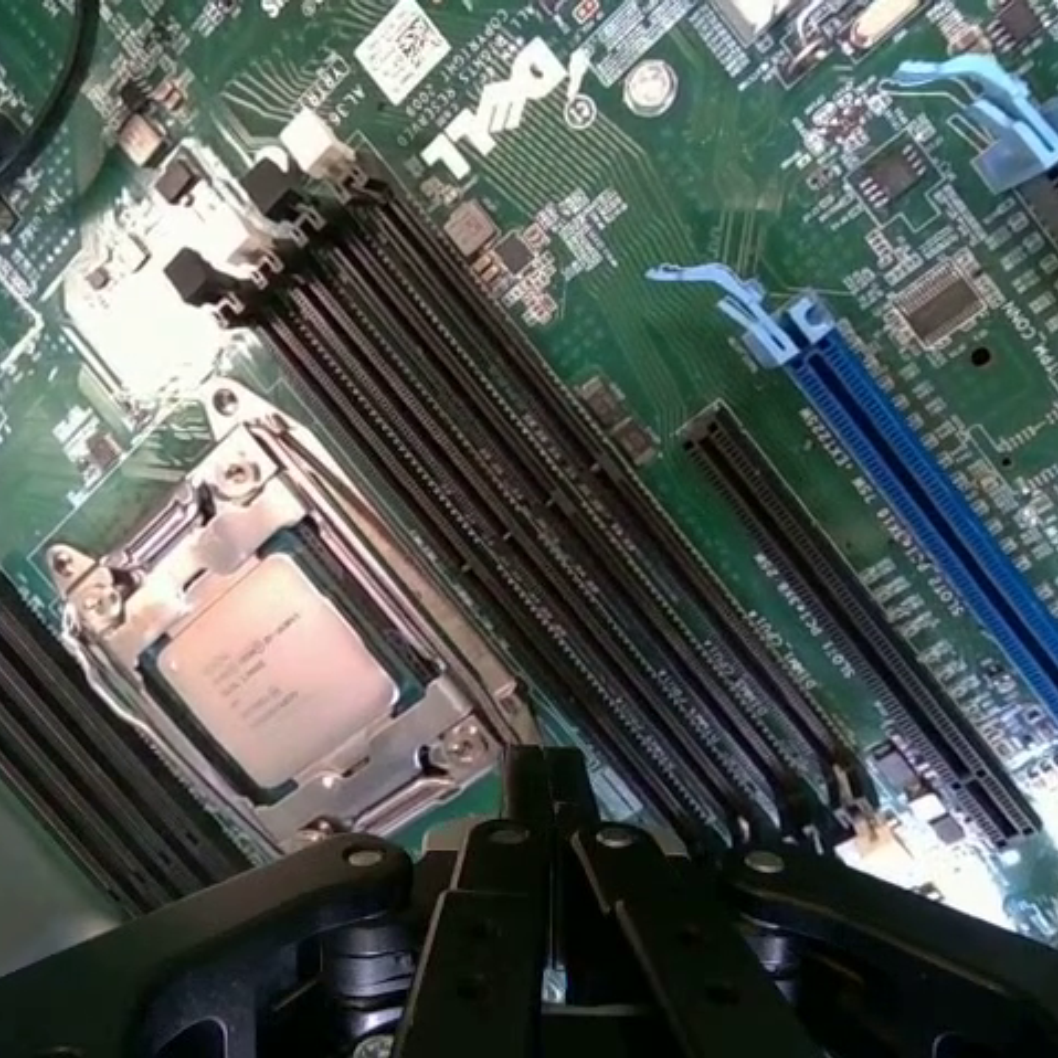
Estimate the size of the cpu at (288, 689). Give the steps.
Physical size ≈ 4.0 cm
Endpoints: (213, 599), (337, 748)
Size in pixels = √((337 - 213)² + (748 - 599)²) = 194 px
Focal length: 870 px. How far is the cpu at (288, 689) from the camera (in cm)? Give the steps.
Depth = focal length × physical size / size in pixels = 870 × 4.0 / 194 = 17.9 cm
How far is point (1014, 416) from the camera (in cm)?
13.8
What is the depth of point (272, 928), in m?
0.091
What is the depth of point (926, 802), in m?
0.157
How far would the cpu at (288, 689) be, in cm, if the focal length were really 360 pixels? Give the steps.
Depth = focal length × physical size / size in pixels = 360 × 4.0 / 194 = 7.4 cm
